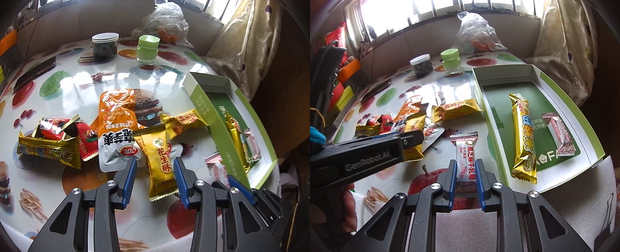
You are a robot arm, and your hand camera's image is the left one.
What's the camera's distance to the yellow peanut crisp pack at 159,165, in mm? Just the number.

115

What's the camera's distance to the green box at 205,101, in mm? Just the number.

178

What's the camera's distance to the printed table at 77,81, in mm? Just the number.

187

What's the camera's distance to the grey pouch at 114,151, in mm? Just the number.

124

